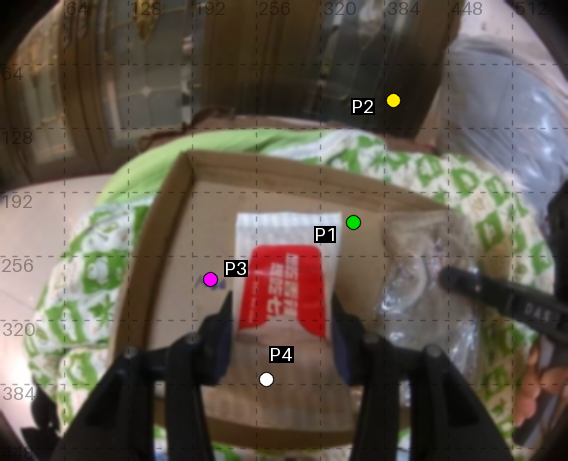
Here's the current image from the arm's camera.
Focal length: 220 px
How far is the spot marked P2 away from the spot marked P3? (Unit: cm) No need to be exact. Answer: 100
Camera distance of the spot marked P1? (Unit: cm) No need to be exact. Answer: 20
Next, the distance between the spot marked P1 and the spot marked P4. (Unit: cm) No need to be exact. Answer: 16
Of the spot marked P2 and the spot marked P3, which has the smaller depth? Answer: spot marked P3
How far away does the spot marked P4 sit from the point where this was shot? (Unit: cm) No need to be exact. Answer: 8
